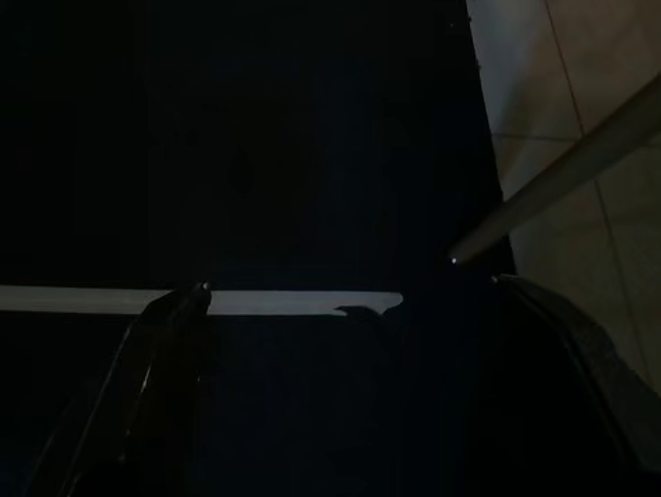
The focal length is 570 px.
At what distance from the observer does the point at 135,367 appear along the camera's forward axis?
0.078m

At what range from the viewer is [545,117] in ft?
2.658

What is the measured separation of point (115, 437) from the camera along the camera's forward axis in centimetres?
6.9

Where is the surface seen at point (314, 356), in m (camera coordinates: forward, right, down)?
(0.499, -0.014, 0.093)

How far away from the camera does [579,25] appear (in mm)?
885

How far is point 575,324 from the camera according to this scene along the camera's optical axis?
3.40 inches

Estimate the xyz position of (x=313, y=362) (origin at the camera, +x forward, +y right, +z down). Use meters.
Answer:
(0.496, -0.015, 0.097)

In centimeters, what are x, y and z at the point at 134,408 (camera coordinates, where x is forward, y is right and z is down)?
(7.2, -2.5, 2.0)

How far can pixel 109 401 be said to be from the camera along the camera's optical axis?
7.2 cm

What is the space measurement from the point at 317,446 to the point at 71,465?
43.1 centimetres

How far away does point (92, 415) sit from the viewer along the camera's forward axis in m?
0.070

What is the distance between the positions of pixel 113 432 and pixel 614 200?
2.777 feet

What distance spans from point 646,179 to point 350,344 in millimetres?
564

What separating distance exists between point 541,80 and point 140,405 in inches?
34.24

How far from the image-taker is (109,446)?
67mm

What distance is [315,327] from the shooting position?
1.666 ft
